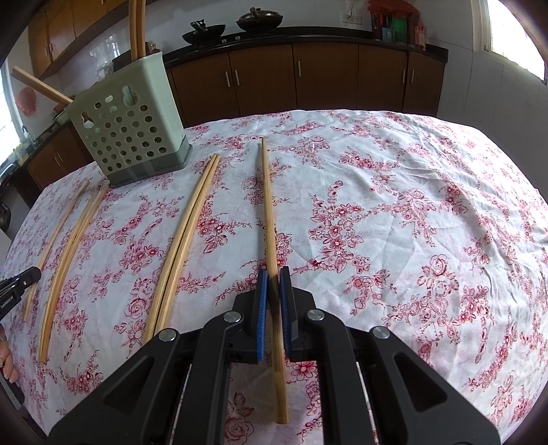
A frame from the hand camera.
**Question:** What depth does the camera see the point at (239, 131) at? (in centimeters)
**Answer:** 27.2 cm

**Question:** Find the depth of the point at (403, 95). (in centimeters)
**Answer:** 108.5 cm

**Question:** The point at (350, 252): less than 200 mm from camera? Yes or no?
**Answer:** Yes

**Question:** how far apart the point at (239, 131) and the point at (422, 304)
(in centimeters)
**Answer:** 28.4 cm

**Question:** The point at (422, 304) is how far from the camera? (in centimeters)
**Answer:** 10.2 cm

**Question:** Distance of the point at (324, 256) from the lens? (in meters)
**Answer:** 0.137 m

